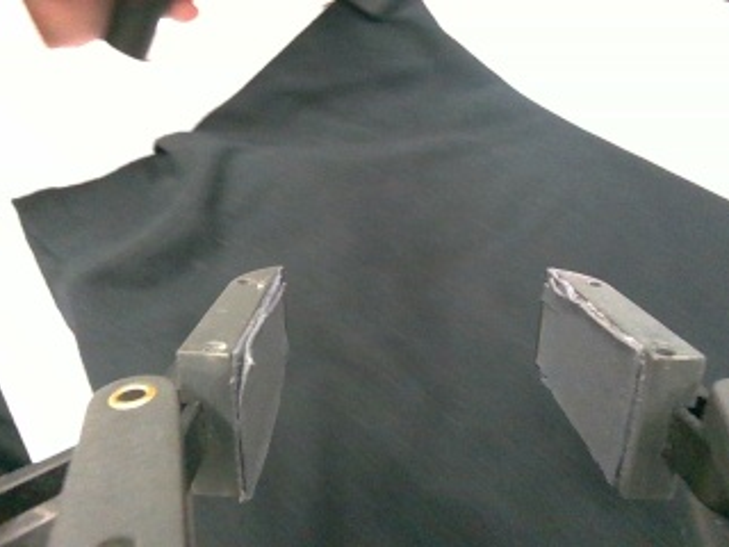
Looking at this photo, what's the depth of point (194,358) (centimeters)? 7.1 cm
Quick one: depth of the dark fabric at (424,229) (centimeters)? 22.4 cm
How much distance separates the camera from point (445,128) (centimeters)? 27.8 cm
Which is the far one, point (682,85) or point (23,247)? Point (682,85)
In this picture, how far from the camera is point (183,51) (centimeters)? 35.3 cm
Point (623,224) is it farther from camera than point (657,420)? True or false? True
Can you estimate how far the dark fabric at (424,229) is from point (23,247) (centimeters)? 18.5 cm
